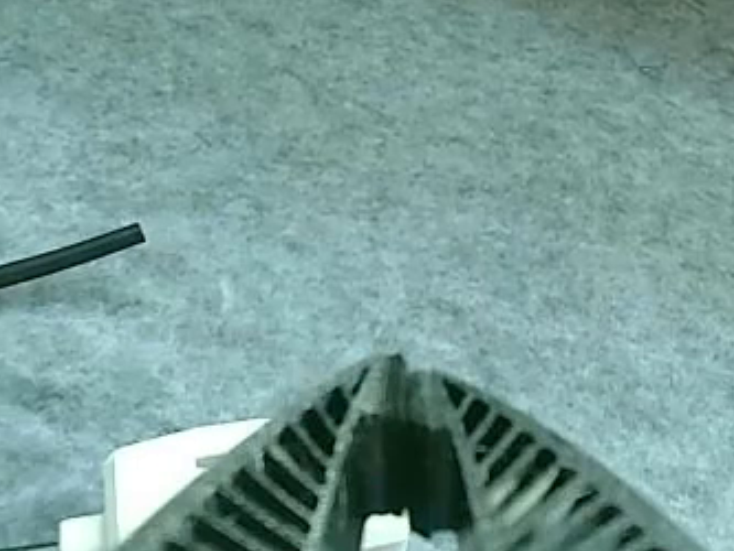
What's the z-distance of pixel (600, 36) from the camera? No need to be exact. Reply in plain English.
Roughly 14 inches from the viewpoint.
Tell me how far into the scene pixel (217, 186) sits, measured from the camera. No need to be exact. Reply in plain English.
Around 11 inches.
In terms of depth, which comes first from the camera: pixel (649, 56) or pixel (538, 340)? Reply in plain English.
Pixel (538, 340) is the nearer one.
